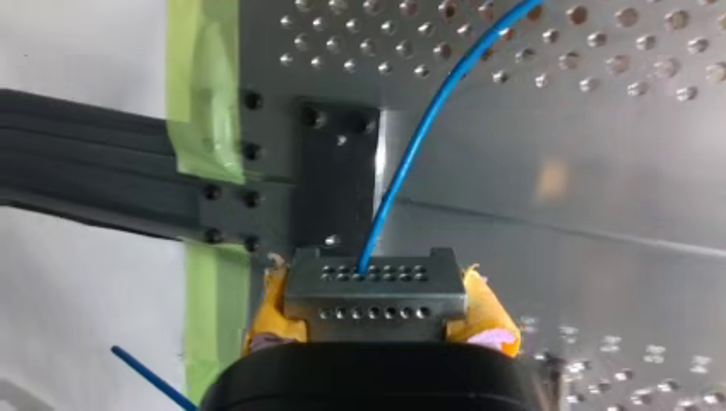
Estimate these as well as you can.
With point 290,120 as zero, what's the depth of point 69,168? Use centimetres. 8
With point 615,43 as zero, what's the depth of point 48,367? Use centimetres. 21
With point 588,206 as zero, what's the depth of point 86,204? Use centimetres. 13
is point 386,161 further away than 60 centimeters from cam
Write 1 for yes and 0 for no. 0
